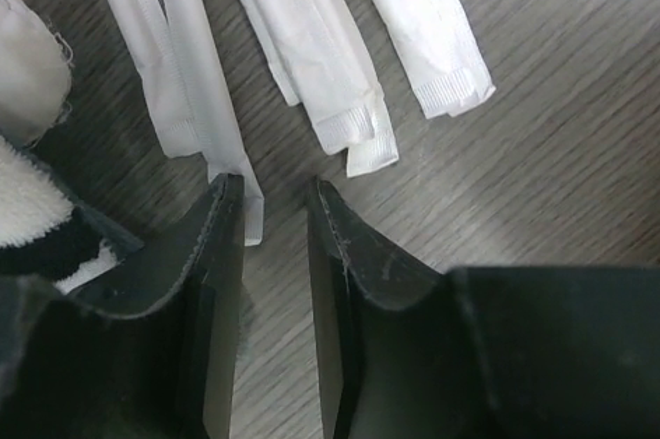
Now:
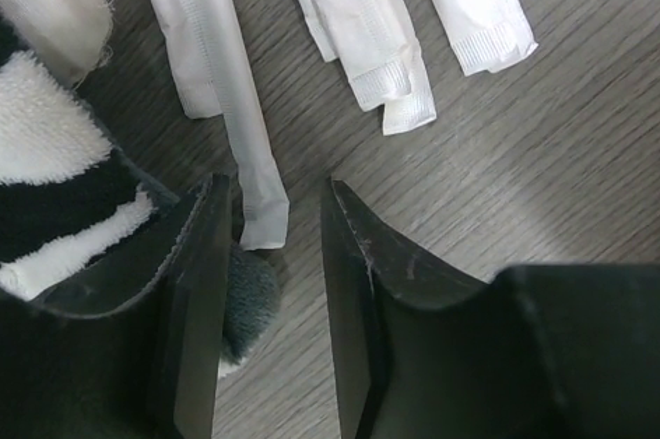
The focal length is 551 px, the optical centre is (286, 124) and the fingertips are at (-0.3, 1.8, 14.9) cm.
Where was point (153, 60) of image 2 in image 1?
[112, 104]
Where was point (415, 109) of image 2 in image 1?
[378, 151]
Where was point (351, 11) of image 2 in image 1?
[314, 58]
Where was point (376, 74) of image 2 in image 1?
[340, 119]
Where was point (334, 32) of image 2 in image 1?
[297, 78]
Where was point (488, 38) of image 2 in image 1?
[448, 83]
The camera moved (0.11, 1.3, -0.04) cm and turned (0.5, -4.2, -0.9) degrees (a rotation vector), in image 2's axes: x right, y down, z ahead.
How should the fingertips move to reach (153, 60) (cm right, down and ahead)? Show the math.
Match in image 1: (112, 104)
Lens distortion: small
With the camera's turn undone = (112, 104) rotated by (-0.5, 4.2, 0.9) degrees = (156, 107)
Shift in y = 107 - 60 = 47 px
Pixels from centre = 107 - 124 = -17 px
Depth = (focal length * move down - pixels from centre * move ahead) / shift = (551 * 1.3 - (-17) * (-0.04)) / 47 = (716.3 - 0.68) / 47 = 715.62 / 47 = 15.2 cm
Right of the camera = (x - centre x) * depth / focal length = (153 - 286) * 15.2 / 551 = -3.7 cm
Down from the camera = (y - centre y) * depth / focal length = (60 - 124) * 15.2 / 551 = -1.8 cm
From the fingertips = (right, down, depth) - fingertips = (-3.7, -1.8, 15.2) - (-0.3, 1.8, 14.9) = (-3.4, -3.6, 0.3) cm
Between the fingers? no
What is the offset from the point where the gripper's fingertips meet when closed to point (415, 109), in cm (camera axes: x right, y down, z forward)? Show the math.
Match in image 1: (378, 151)
Lens distortion: small
With the camera's turn undone = (378, 151) rotated by (-0.5, 4.2, 0.9) degrees = (420, 158)
Shift in y = 158 - 109 = 49 px
Pixels from centre = 158 - 124 = 34 px
Depth = (focal length * move down - pixels from centre * move ahead) / shift = (551 * 1.3 - 34 * (-0.04)) / 49 = (716.3 - (-1.36)) / 49 = 717.66 / 49 = 14.6 cm
Right of the camera = (x - centre x) * depth / focal length = (415 - 286) * 14.6 / 551 = 3.4 cm
Down from the camera = (y - centre y) * depth / focal length = (109 - 124) * 14.6 / 551 = -0.4 cm
From the fingertips = (right, down, depth) - fingertips = (3.4, -0.4, 14.6) - (-0.3, 1.8, 14.9) = (3.7, -2.2, -0.3) cm
Between the fingers? maybe
